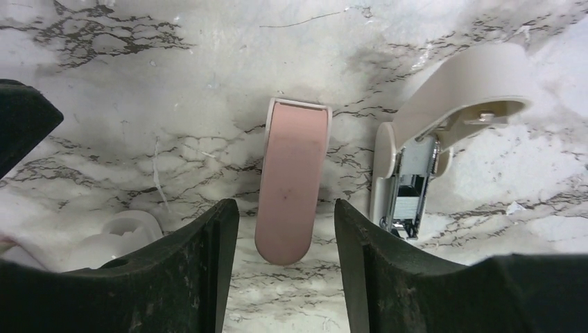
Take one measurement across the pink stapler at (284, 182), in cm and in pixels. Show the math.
Physical size ≈ 2.3 cm
Edges: (261, 179), (318, 187)
Apparent size = √((318 - 261)² + (187 - 179)²) = 58 px
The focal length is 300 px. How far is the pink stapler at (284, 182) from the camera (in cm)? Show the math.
Distance from the camera = focal length · physical size / apparent size = 300 · 2.3 / 58 = 11.9 cm
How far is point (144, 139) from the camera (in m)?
0.151
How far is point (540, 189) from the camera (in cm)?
16.1
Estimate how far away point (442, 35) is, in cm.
13.4
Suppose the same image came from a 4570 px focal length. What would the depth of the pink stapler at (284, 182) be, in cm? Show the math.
Distance from the camera = focal length · physical size / apparent size = 4570 · 2.3 / 58 = 181.2 cm
